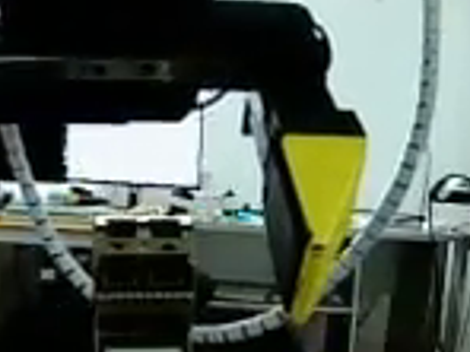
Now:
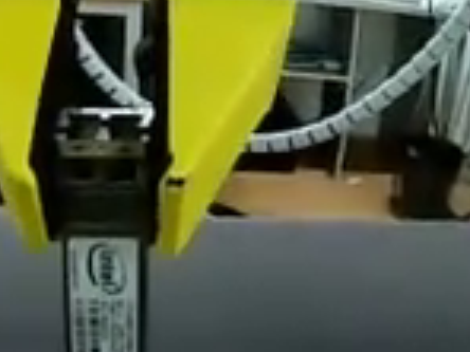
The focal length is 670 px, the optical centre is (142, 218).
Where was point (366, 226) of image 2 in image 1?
out of view
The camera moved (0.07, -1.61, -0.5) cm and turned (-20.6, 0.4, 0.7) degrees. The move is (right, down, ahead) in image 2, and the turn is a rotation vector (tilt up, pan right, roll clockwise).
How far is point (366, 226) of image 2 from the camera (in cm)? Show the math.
Match in image 1: out of view, so can't triangulate
Depth by eye ≈ 60.5 cm
